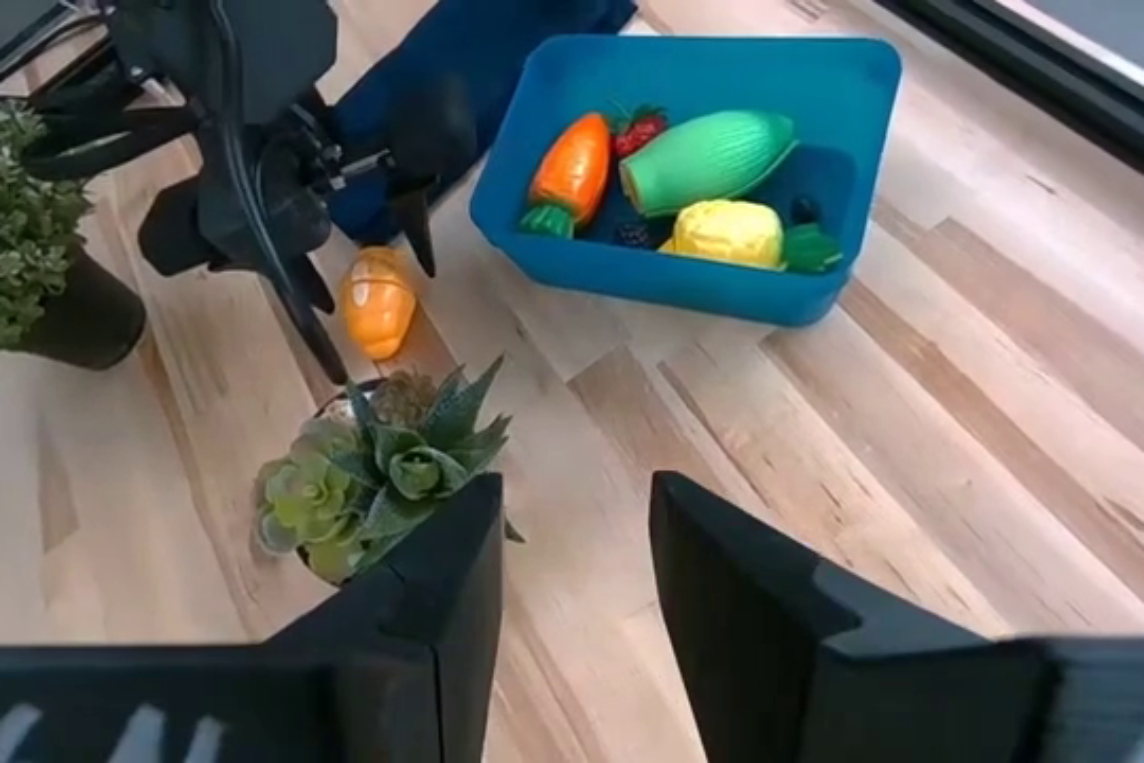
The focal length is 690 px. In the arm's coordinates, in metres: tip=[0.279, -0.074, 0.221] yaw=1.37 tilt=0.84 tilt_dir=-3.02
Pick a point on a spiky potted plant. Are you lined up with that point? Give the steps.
Spiky potted plant: at (390, 448)
Spot straight below the gripper: (719, 625)
Offset right in the picture ~ -0.116 m
Offset up in the picture ~ 0.065 m
Picture right, in the arm's axes = (cos(yaw), sin(yaw)) = (cos(1.37), sin(1.37)) = (0.199, 0.980)
Picture up, in the arm's axes = (-sin(yaw), cos(yaw)) = (-0.980, 0.199)
Move = offset right * picture right + offset up * picture up = -0.116 * (0.199, 0.980) + 0.065 * (-0.980, 0.199) = (-0.087, -0.101) m
New position = tip + move = (0.279, -0.074) + (-0.087, -0.101) = (0.192, -0.175) m
Length of the move = sqrt((-0.087)**2 + (-0.101)**2) = 0.133 m
Lined up (within 0.02 m)? 0.133 >= 0.02, so no
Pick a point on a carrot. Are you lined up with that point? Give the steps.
Carrot: at (570, 176)
Spot straight below the gripper: (719, 625)
Offset right in the picture ~ -0.048 m
Offset up in the picture ~ 0.232 m
Picture right, in the arm's axes = (cos(yaw), sin(yaw)) = (cos(1.37), sin(1.37)) = (0.199, 0.980)
Picture up, in the arm's axes = (-sin(yaw), cos(yaw)) = (-0.980, 0.199)
Move = offset right * picture right + offset up * picture up = -0.048 * (0.199, 0.980) + 0.232 * (-0.980, 0.199) = (-0.237, -0.001) m
New position = tip + move = (0.279, -0.074) + (-0.237, -0.001) = (0.042, -0.075) m
Length of the move = sqrt((-0.237)**2 + (-0.001)**2) = 0.237 m
Lined up (within 0.02 m)? 0.237 >= 0.02, so no
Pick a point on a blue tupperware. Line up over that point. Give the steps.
Blue tupperware: at (825, 81)
Spot straight below the gripper: (719, 625)
Offset right in the picture ~ 0.085 m
Offset up in the picture ~ 0.246 m
Picture right, in the arm's axes = (cos(yaw), sin(yaw)) = (cos(1.37), sin(1.37)) = (0.199, 0.980)
Picture up, in the arm's axes = (-sin(yaw), cos(yaw)) = (-0.980, 0.199)
Move = offset right * picture right + offset up * picture up = 0.085 * (0.199, 0.980) + 0.246 * (-0.980, 0.199) = (-0.224, 0.132) m
New position = tip + move = (0.279, -0.074) + (-0.224, 0.132) = (0.055, 0.058) m
Length of the move = sqrt((-0.224)**2 + 0.132**2) = 0.260 m
Lined up already (within 0.02 m)? 0.260 >= 0.02, so no
